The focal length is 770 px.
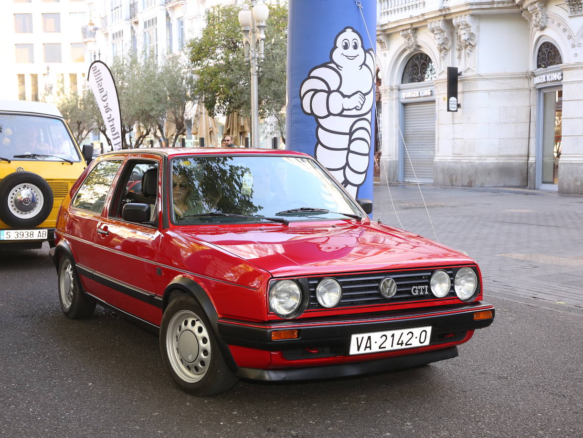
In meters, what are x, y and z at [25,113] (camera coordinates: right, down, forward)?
(-3.65, -1.44, 10.47)

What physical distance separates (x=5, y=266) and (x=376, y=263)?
7.13 m

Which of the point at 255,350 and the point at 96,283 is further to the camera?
the point at 96,283

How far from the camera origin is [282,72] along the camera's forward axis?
29.0m

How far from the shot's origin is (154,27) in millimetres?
52645

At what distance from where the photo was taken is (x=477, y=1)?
24993 mm

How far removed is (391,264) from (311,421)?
95 centimetres

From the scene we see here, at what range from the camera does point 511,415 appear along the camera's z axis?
4.18 meters

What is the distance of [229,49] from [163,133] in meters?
10.9

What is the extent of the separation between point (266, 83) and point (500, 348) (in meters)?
24.5

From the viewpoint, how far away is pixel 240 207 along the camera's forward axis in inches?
200

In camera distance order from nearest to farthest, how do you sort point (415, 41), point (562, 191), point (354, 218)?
point (354, 218)
point (562, 191)
point (415, 41)

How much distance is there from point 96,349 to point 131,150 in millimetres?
1519

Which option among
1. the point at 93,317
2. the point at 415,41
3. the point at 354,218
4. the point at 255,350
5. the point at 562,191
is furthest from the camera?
the point at 415,41

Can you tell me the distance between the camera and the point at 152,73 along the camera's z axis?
38859 millimetres

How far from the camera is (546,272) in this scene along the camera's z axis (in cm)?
910

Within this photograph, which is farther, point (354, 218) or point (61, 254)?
point (61, 254)

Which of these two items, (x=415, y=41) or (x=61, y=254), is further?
(x=415, y=41)

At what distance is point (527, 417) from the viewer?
13.6ft

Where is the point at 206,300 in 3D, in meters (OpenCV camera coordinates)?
(-0.47, 0.44, 4.19)

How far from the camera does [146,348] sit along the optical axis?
221 inches

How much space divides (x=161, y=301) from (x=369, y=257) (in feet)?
4.41

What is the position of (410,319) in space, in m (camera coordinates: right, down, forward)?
(0.65, 0.54, 4.18)
